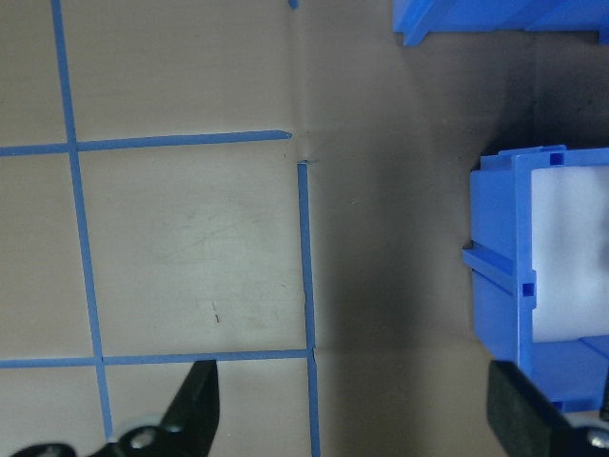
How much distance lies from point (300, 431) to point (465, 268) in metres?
0.261

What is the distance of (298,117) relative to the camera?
1.483 feet

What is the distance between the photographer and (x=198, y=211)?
469 millimetres

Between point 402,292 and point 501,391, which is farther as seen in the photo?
point 402,292

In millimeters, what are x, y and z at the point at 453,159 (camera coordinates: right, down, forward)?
(149, -71, 453)

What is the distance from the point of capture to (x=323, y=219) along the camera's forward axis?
46.6 cm

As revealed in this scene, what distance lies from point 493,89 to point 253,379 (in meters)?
0.400

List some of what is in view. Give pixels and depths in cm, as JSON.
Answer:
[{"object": "switch bin", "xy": [500, 285], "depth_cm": 37.8}]

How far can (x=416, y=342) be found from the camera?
48.2 centimetres

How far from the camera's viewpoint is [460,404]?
0.490 meters

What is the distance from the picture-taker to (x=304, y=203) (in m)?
0.464

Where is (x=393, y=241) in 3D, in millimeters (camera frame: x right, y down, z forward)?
(90, 13, 467)

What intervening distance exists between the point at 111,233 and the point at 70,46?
19.7 centimetres

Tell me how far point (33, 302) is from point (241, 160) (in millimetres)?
283

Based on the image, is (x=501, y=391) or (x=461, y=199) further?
(x=461, y=199)

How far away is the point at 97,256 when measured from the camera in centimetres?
48.0

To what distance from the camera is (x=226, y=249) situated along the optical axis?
1.556 ft
